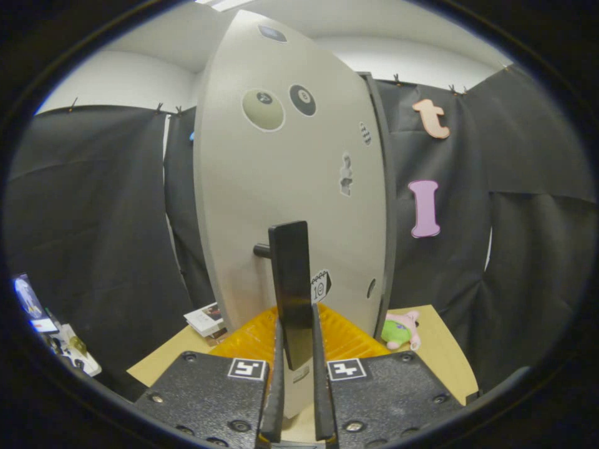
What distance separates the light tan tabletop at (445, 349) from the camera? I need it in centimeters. Close to 44.6 cm.
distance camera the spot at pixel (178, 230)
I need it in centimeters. The depth is 104.5 cm.
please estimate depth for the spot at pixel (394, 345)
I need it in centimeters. It's roughly 51.2 cm from the lens.
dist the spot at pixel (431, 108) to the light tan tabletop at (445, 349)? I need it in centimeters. The distance is about 128.4 cm.
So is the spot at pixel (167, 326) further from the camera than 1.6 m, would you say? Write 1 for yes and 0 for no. 0
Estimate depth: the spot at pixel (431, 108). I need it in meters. The spot at pixel (431, 108) sits about 0.748 m away.
